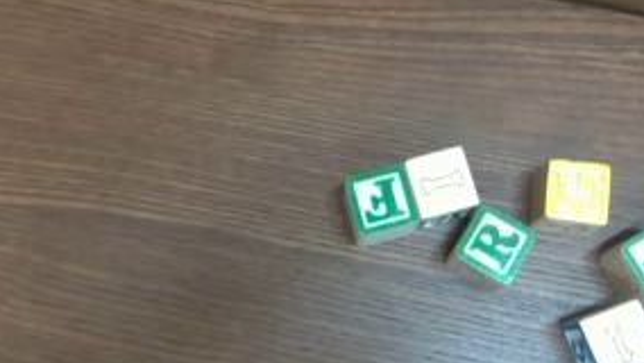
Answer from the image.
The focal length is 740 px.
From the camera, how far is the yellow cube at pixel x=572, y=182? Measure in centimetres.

35.6cm

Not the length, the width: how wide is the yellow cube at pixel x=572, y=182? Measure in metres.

0.035m

